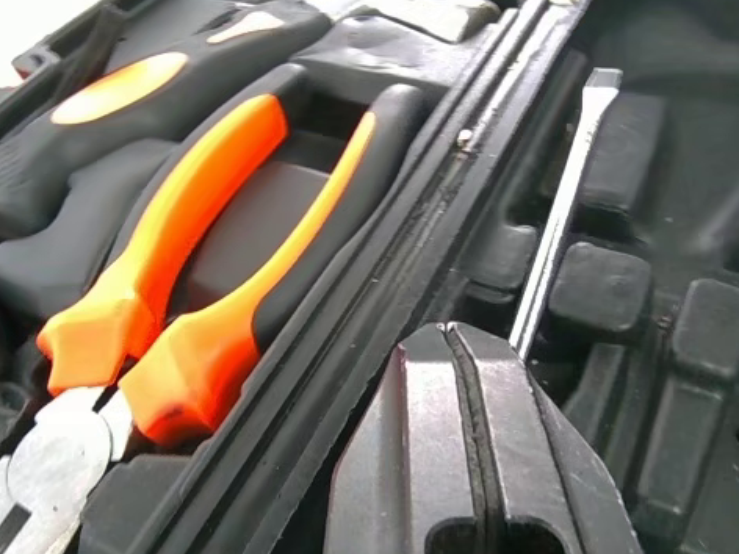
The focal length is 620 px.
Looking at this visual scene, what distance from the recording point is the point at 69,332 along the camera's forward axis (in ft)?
0.397

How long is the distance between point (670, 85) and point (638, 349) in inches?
3.72

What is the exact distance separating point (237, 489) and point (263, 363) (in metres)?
0.021

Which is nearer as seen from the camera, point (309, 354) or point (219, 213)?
point (309, 354)

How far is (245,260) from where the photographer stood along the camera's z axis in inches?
5.42

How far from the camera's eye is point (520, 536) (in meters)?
0.058

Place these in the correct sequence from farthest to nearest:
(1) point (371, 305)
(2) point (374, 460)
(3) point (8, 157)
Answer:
(3) point (8, 157) → (1) point (371, 305) → (2) point (374, 460)

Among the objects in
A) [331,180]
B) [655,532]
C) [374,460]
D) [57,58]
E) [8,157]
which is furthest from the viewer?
[57,58]

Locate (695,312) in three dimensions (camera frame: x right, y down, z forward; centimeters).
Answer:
(5.8, 0.6, 10.7)

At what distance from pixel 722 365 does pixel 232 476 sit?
0.082 m

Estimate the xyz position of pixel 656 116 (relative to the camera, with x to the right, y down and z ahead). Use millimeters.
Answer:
(70, -39, 150)

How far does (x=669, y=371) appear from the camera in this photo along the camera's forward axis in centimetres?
10.4

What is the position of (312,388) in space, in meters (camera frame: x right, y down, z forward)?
(-0.010, 0.019, 0.104)

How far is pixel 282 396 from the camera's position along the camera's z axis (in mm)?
103

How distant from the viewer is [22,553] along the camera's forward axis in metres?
0.099

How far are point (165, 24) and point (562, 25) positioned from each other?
0.125m

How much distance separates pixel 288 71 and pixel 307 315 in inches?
3.38

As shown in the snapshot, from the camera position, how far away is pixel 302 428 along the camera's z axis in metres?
0.099

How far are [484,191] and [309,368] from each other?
0.053 metres

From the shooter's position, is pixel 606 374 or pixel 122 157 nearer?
pixel 606 374

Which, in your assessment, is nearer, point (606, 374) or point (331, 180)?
point (606, 374)

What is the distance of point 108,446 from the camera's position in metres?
0.108

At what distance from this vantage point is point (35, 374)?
0.418ft
